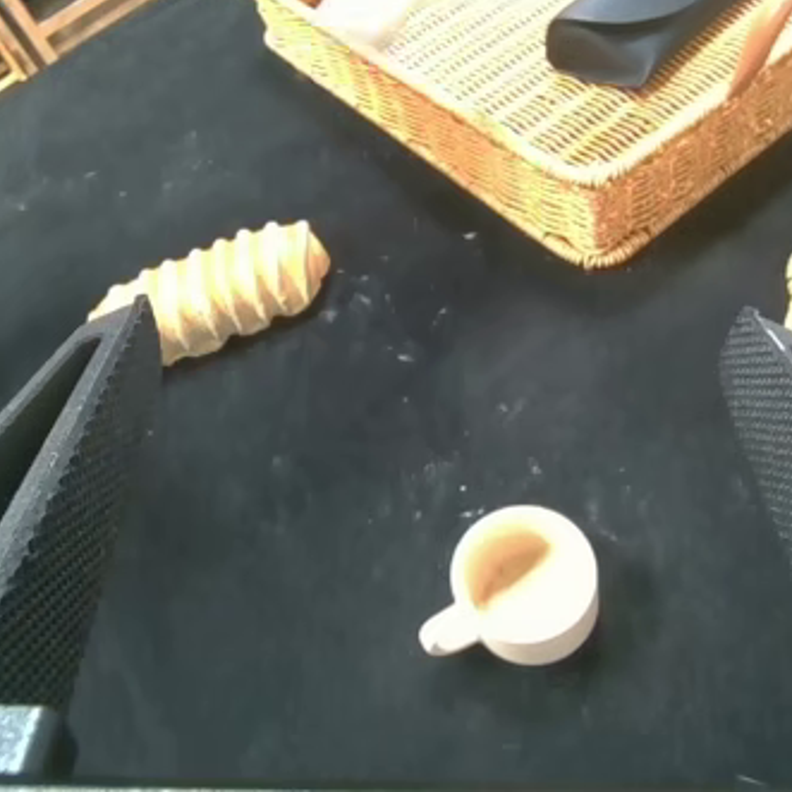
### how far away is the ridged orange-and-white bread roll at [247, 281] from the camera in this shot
Maybe 44.3 cm.

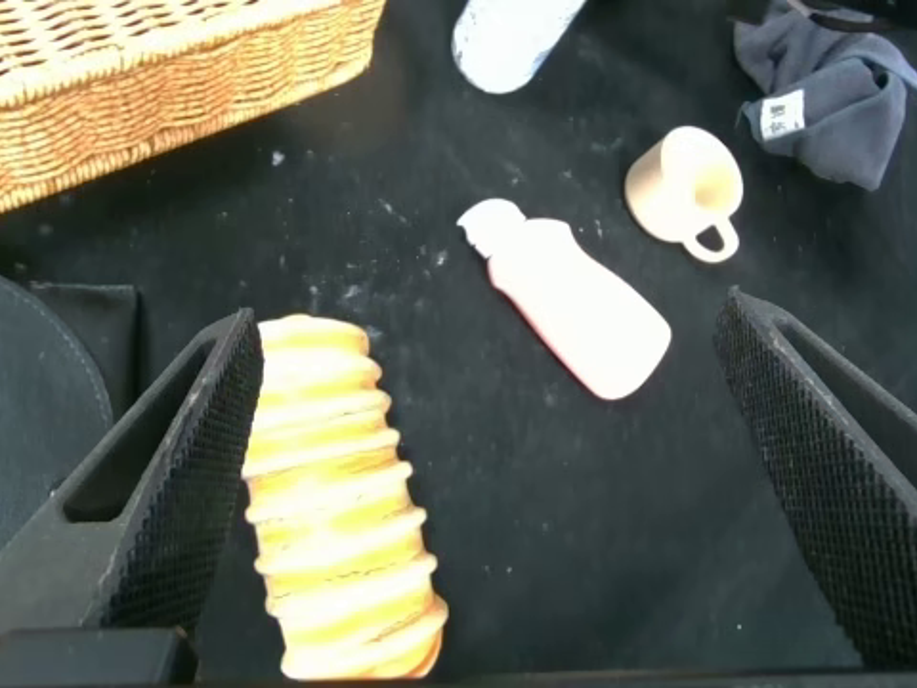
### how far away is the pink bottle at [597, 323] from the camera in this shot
Maybe 29.5 cm.

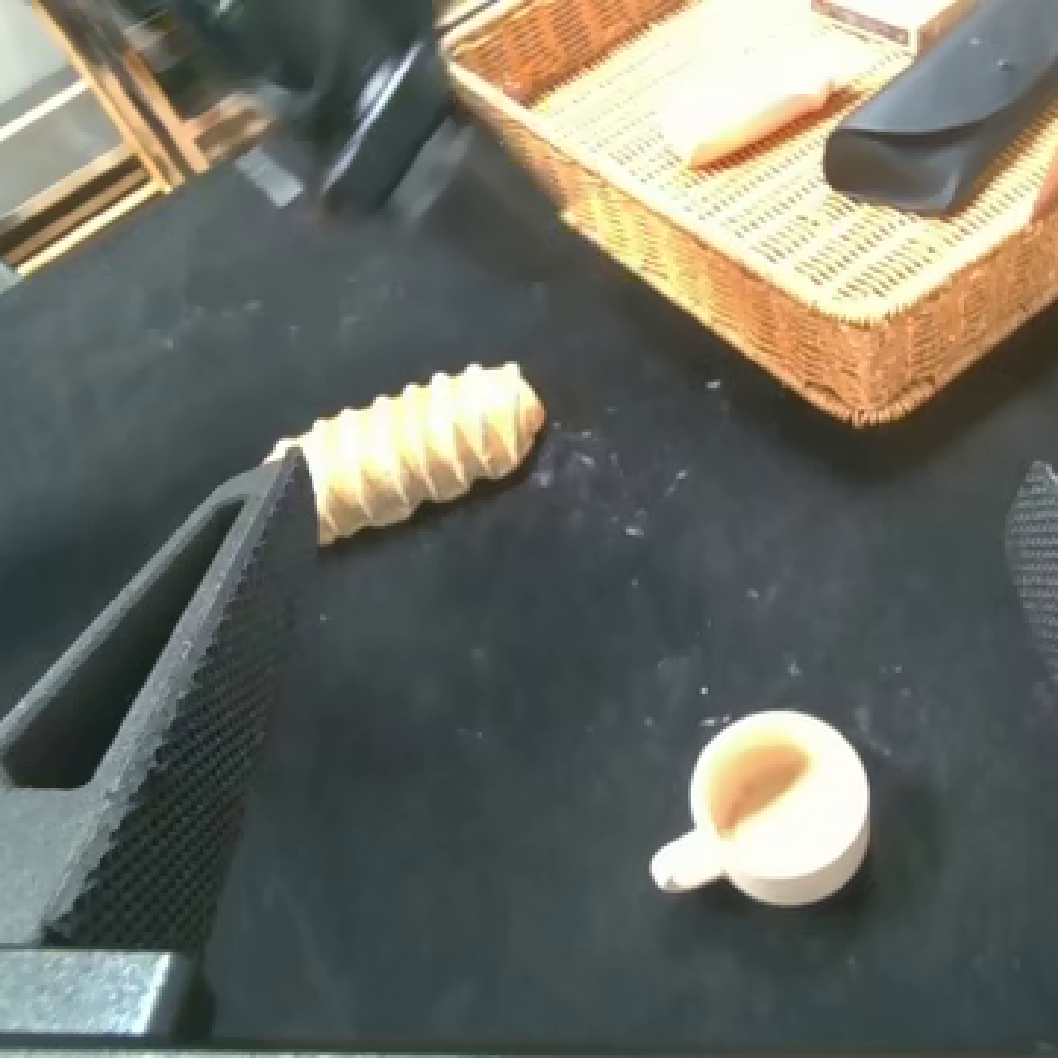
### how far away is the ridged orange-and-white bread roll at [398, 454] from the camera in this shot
Maybe 44.9 cm.

